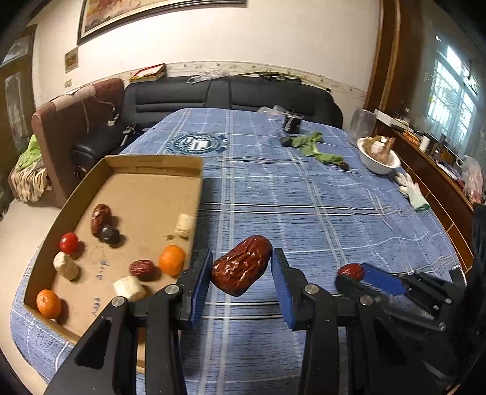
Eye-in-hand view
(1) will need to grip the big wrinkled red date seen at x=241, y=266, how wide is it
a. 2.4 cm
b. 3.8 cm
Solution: a
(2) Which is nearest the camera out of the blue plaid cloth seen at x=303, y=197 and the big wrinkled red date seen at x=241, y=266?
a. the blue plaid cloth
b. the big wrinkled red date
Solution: b
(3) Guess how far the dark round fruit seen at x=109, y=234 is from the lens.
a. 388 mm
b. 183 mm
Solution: b
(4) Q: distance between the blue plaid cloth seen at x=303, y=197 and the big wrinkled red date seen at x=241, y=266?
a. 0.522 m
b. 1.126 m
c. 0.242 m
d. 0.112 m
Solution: c
